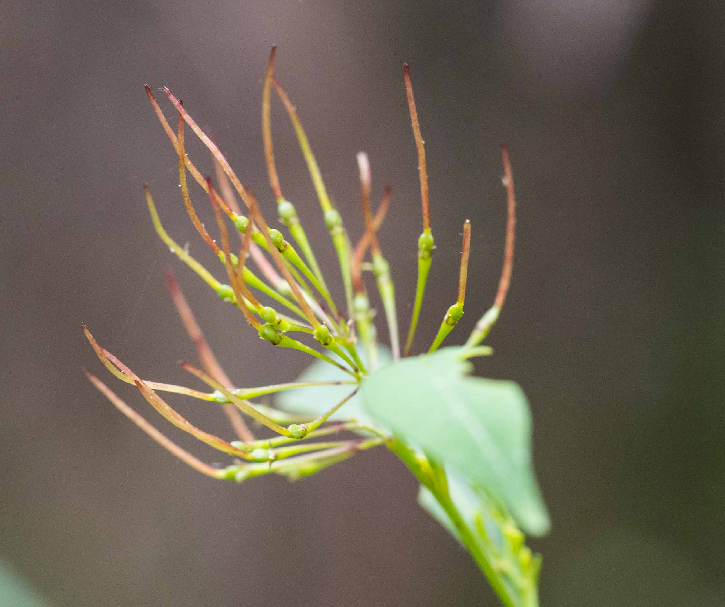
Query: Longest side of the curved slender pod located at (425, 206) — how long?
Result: 2.9 cm
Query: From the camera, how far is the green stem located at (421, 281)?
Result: 7.0 cm
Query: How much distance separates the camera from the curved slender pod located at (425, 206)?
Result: 6.6 cm
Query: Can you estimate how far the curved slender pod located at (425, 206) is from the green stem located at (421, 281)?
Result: 0.8 cm
